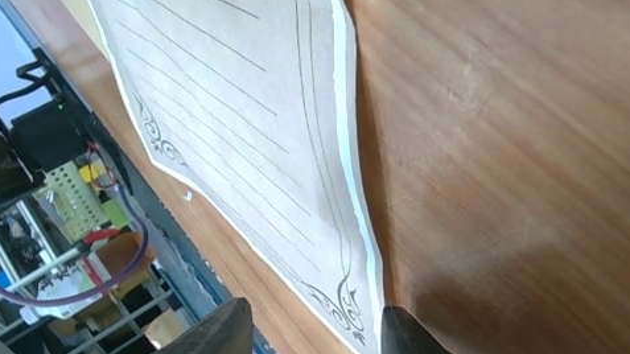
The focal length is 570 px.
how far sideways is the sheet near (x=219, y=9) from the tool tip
0.024 metres to the left
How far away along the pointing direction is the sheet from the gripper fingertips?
around 0.055 metres
